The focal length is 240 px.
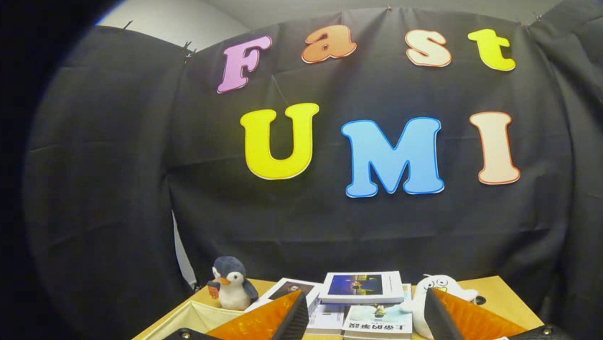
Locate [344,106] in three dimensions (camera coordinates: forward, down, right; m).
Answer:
(0.854, -0.276, 0.150)

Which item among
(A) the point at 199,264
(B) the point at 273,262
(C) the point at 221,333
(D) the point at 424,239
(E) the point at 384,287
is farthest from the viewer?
(A) the point at 199,264

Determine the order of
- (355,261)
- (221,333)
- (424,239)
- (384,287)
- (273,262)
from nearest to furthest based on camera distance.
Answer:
(221,333)
(384,287)
(424,239)
(355,261)
(273,262)

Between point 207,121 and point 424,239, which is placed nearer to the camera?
point 424,239

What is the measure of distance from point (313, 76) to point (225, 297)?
0.956 m

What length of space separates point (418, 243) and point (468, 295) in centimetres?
38.3

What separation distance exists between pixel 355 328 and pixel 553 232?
848mm

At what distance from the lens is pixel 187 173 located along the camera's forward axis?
110.5 cm

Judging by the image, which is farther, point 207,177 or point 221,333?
point 207,177

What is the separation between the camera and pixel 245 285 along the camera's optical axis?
0.633 m

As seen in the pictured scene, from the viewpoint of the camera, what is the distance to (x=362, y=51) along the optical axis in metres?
0.830

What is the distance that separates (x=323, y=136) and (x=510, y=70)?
84.0 centimetres

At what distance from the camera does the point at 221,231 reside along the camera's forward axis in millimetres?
1040

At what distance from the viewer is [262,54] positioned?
999 mm

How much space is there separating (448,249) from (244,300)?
2.455ft

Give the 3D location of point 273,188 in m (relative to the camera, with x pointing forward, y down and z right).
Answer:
(0.948, 0.083, -0.113)

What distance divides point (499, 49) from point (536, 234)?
2.958ft

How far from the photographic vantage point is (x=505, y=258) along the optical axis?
57.8cm

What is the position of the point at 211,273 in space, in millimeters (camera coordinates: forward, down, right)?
(1090, 591, -522)

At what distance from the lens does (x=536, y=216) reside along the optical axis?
1.730 ft

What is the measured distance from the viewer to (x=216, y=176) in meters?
1.041

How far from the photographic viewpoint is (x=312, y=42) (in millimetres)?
912
